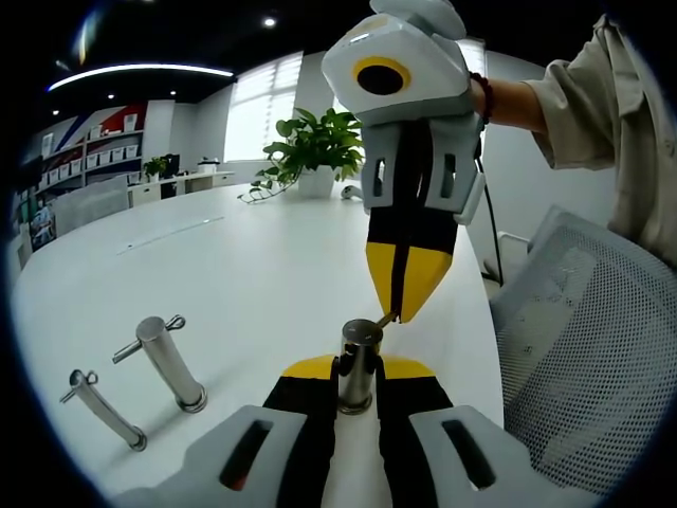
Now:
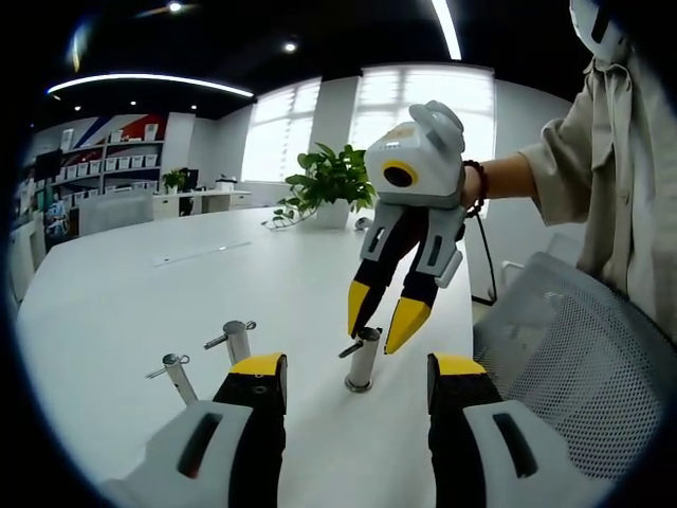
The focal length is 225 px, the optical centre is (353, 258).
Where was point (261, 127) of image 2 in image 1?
[242, 106]
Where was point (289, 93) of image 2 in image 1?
[270, 70]
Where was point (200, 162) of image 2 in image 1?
[181, 147]
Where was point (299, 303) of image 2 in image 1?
[270, 282]
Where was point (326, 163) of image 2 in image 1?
[307, 129]
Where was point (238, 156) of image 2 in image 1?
[220, 137]
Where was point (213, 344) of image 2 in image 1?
[123, 355]
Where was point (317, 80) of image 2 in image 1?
[299, 55]
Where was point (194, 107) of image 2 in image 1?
[173, 93]
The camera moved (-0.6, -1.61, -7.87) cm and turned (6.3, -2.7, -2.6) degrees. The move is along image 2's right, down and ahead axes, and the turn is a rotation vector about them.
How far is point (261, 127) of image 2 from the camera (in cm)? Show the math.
Match in image 1: (242, 106)
Lens distortion: too large to triangulate
Depth ≈ 338.1 cm
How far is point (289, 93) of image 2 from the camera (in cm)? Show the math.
Match in image 1: (270, 70)
Lens distortion: too large to triangulate
Depth ≈ 296.9 cm
